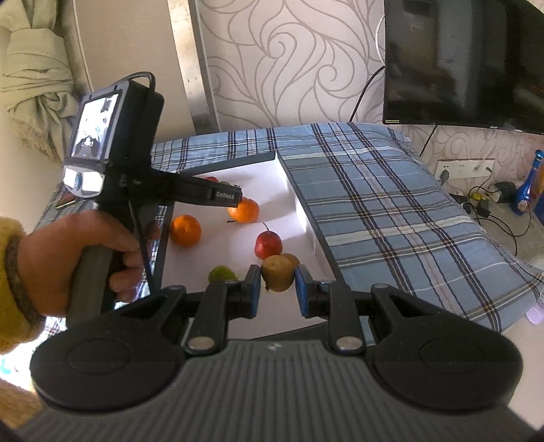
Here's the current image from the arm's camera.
is the spot at pixel [203, 237] nearer to camera compared to the dull brown egg-shaped fruit at [278, 278]
no

What's the depth to the spot at pixel [136, 143] in metres?
0.142

Which has more distance from the camera: the spot at pixel [235, 28] or the spot at pixel [396, 210]?
spot at pixel [235, 28]

Estimate the camera's range to the spot at pixel [387, 32]. [metres]
0.450

Of the spot at pixel [362, 202] and the spot at pixel [71, 303], which one is farther from the camera?
spot at pixel [362, 202]

